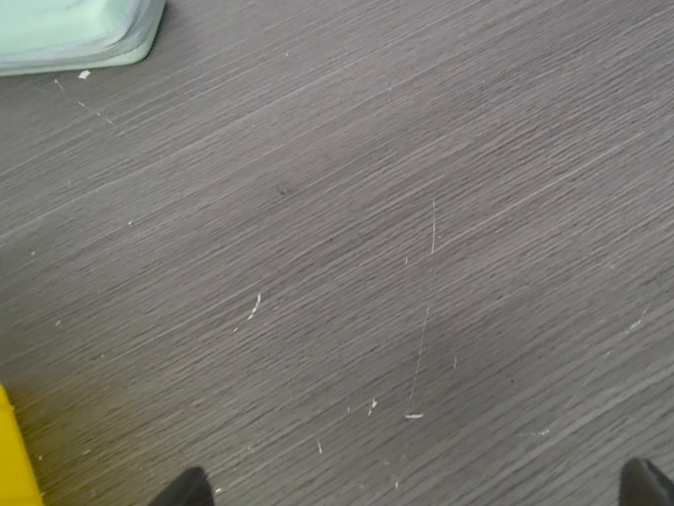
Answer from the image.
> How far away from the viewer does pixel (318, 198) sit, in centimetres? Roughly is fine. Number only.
24
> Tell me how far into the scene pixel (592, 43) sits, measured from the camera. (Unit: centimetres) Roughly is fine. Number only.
23
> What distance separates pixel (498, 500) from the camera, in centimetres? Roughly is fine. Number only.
17
